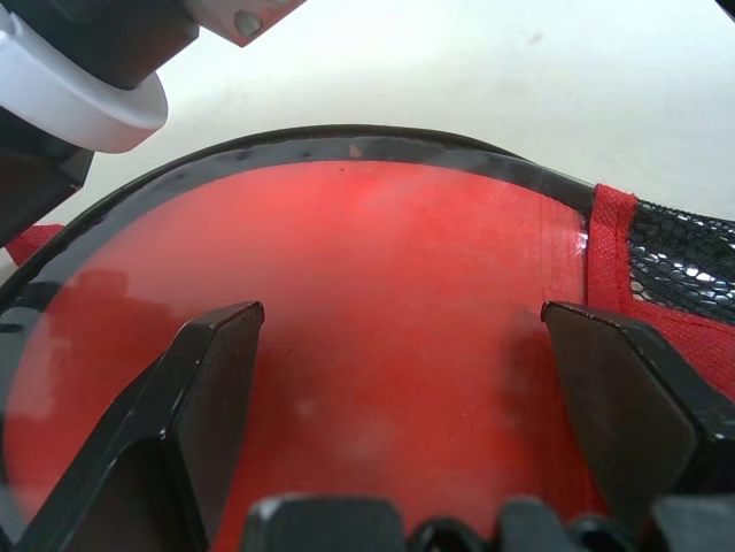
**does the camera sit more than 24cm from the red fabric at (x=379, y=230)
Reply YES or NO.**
NO

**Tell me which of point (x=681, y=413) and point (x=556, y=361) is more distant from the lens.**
point (x=556, y=361)

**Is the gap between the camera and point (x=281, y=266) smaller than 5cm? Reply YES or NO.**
NO

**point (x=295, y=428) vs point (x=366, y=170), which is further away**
point (x=366, y=170)

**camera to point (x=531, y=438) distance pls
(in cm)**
9.3cm

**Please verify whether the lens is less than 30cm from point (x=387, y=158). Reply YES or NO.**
YES

